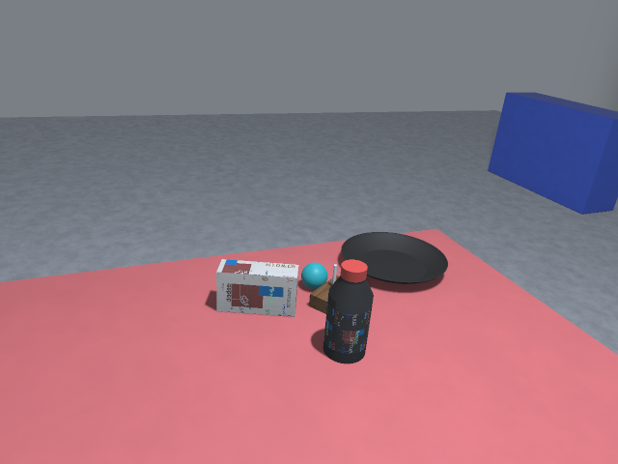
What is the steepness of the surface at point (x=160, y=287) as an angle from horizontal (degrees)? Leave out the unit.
0
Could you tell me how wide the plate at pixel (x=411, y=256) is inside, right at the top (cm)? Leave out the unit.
17.2
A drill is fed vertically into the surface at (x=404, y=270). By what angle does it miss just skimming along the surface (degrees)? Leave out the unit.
90
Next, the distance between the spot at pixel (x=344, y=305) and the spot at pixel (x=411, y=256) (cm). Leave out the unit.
32.6
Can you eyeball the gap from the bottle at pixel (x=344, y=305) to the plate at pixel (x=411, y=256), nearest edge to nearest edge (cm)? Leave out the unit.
12.7
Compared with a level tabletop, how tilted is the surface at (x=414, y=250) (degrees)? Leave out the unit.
28
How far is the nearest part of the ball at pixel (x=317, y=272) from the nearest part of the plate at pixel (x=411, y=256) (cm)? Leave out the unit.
4.7
